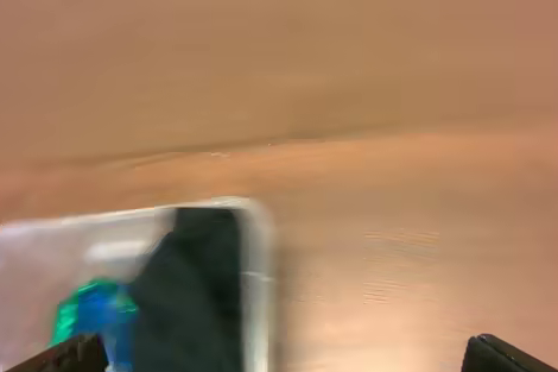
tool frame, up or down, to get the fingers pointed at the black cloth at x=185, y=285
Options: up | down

down

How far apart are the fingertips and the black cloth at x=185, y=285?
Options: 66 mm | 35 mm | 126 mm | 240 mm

240 mm

